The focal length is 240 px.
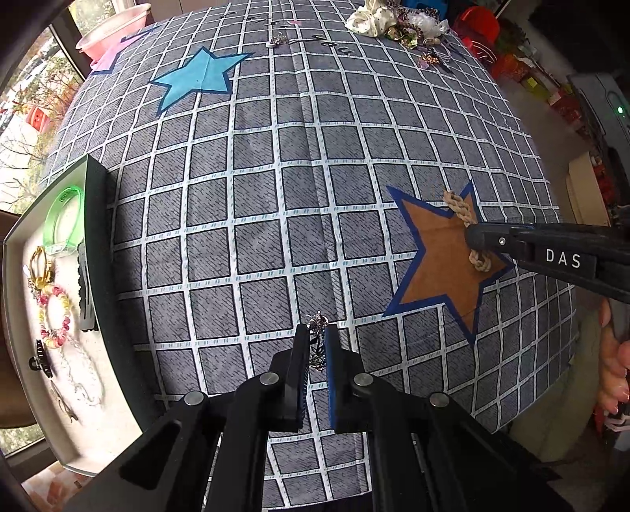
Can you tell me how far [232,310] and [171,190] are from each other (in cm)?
11.6

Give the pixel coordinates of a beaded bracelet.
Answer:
(54, 315)

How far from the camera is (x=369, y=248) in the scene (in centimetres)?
18.5

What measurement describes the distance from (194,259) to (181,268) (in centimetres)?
1.3

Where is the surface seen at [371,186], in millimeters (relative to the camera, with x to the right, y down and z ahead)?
(45, -70, 193)

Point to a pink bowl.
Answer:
(112, 28)

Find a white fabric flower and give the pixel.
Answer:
(372,21)

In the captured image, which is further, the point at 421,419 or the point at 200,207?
the point at 200,207

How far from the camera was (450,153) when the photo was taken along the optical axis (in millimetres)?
211

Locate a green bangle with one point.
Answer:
(63, 220)

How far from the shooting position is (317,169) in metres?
0.188

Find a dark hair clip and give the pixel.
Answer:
(84, 287)

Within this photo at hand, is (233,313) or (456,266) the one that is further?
(456,266)

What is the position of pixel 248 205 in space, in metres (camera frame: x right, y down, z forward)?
(-0.054, -0.049, 0.178)

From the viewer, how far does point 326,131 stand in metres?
0.194

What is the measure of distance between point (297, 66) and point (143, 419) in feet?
1.203

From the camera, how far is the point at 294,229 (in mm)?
177

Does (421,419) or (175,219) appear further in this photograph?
(175,219)

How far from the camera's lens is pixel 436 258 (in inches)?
7.52

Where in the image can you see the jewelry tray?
(23, 315)

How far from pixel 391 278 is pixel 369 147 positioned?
120 millimetres

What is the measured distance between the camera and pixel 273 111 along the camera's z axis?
0.629 ft

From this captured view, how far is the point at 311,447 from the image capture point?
15.8 centimetres
